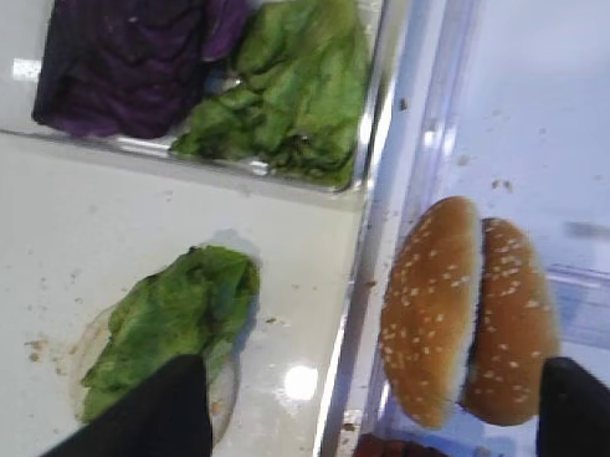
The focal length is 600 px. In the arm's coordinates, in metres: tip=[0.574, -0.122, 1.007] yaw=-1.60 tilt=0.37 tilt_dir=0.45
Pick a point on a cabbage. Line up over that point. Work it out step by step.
Cabbage: at (138, 25)
Going straight down, the gripper lands at: (421, 312)
Gap right in the picture ≈ -0.137 m
Gap up in the picture ≈ 0.121 m
Picture right, in the arm's axes = (cos(yaw), sin(yaw)) = (cos(-1.60), sin(-1.60)) = (-0.029, -1.000)
Picture up, in the arm's axes = (-sin(yaw), cos(yaw)) = (1.000, -0.029)
Move = gap right × picture right + gap up × picture up = -0.137 × (-0.029, -1.000) + 0.121 × (1.000, -0.029) = (0.125, 0.133) m
New position = tip + move = (0.574, -0.122) + (0.125, 0.133) = (0.699, 0.011) m
Length of the move = √(0.125² + 0.133²) = 0.183 m
Lined up to begin with (within 0.02 m)? 0.183 ≥ 0.02, so no
